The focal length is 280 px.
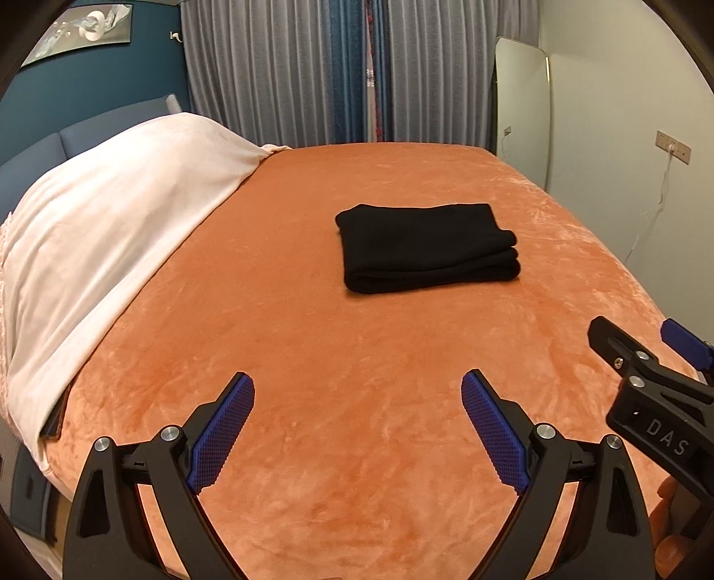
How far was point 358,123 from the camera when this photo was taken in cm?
176.6

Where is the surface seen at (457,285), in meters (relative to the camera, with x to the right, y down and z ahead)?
(0.173, -0.025, 0.464)

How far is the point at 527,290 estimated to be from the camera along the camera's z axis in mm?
440

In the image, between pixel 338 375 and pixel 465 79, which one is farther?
pixel 465 79

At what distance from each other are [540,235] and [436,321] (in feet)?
1.441

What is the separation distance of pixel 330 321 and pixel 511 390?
28.4 centimetres

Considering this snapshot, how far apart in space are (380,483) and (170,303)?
54.8 centimetres

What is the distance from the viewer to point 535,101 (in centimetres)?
155.5

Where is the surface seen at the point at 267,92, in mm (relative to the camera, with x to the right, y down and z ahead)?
(-725, -1658, 1658)

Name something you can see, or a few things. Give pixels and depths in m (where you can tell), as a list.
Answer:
- tall mirror [522, 107]
- white blanket [112, 214]
- orange blanket [357, 357]: 0.372 m

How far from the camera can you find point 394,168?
42.77 inches

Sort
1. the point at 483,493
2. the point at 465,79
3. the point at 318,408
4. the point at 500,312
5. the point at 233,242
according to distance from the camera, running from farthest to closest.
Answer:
the point at 465,79 → the point at 233,242 → the point at 500,312 → the point at 318,408 → the point at 483,493

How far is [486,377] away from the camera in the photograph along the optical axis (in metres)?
0.322

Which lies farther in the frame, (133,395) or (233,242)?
(233,242)

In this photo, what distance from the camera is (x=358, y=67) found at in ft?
4.865

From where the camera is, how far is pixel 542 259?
0.508 metres

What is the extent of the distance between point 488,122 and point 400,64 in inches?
32.76

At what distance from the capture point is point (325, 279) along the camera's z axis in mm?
516
